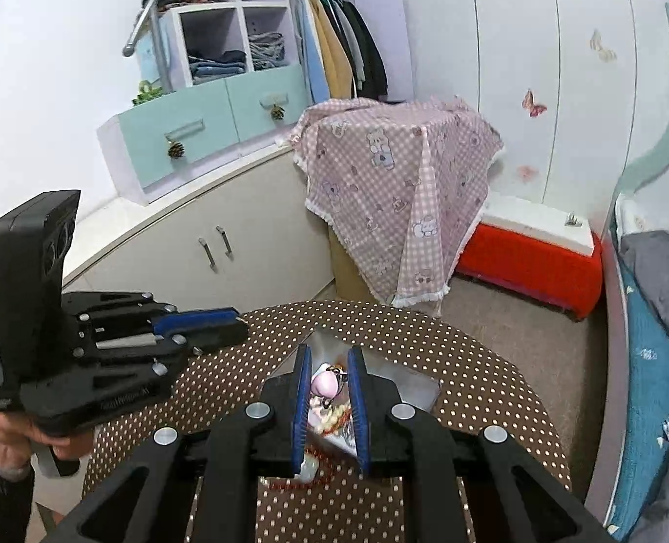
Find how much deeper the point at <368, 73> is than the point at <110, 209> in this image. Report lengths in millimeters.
321 mm
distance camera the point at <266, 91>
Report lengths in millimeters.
917 mm
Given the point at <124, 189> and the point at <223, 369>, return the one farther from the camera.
The point at <124, 189>
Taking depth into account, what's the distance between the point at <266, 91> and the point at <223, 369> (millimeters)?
955 mm
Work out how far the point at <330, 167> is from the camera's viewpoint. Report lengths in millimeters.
1035 mm
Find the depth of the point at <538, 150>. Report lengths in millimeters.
1109 mm
